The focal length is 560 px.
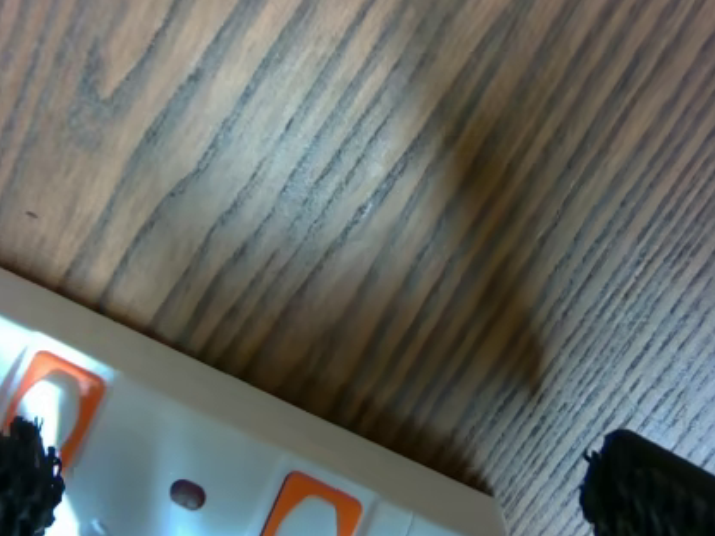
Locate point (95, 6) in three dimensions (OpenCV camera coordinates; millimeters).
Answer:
(-54, -54, 109)

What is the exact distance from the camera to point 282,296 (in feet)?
0.391

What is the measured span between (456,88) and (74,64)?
0.258 feet

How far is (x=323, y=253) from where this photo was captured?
0.381ft

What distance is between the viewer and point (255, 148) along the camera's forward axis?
0.113 m

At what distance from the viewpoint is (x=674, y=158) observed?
0.106m

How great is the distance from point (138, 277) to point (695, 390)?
119mm

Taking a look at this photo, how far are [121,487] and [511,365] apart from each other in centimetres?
8.0

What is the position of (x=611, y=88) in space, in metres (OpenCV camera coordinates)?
(0.047, -0.033, 0.104)

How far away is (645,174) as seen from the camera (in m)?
0.107

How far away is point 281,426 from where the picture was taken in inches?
4.38

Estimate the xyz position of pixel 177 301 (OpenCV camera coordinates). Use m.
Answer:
(-0.040, 0.007, 0.122)

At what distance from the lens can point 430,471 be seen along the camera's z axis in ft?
0.394

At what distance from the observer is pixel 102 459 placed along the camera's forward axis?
0.339 feet

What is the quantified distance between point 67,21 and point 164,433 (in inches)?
3.37

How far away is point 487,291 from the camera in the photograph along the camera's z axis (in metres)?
0.115

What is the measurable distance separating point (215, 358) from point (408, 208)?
5.4 centimetres

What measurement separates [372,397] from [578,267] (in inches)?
1.98

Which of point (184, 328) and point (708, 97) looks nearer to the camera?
point (708, 97)
